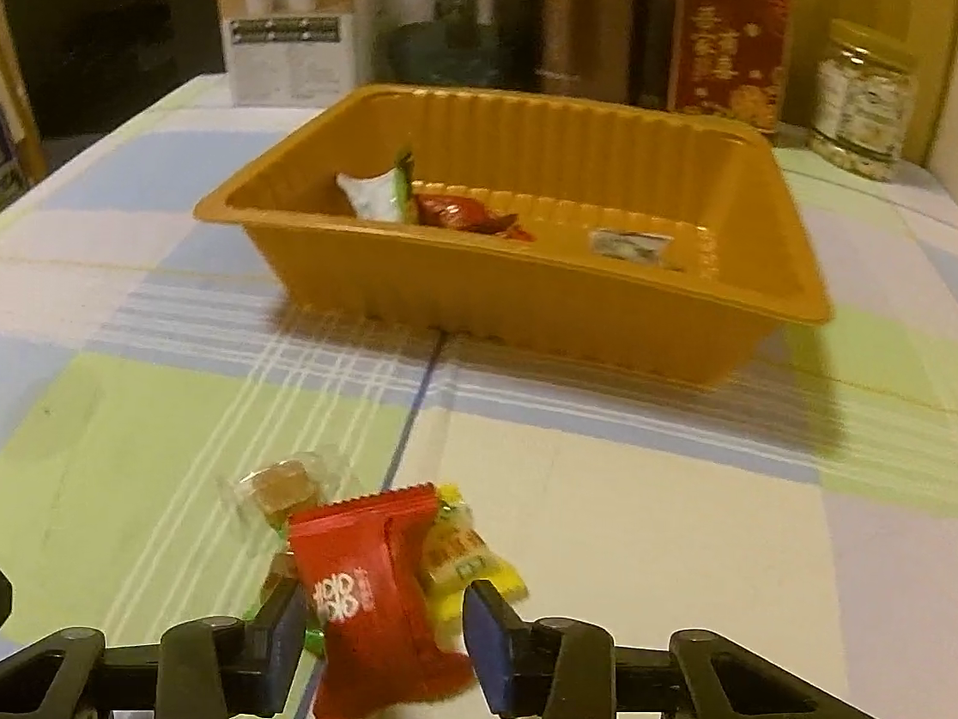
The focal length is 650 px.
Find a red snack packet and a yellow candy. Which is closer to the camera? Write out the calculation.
Red snack packet: at (376, 603), depth ≈ 16.9 cm
Yellow candy: at (466, 556), depth ≈ 19.8 cm
Comparison: 16.9 < 19.8
Closer to the camera: red snack packet
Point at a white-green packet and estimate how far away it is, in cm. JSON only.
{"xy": [376, 191], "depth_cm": 32.4}
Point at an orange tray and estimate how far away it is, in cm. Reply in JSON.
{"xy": [771, 302], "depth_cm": 19.9}
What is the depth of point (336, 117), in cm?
35.4
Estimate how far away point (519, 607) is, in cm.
19.9
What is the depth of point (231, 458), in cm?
25.1
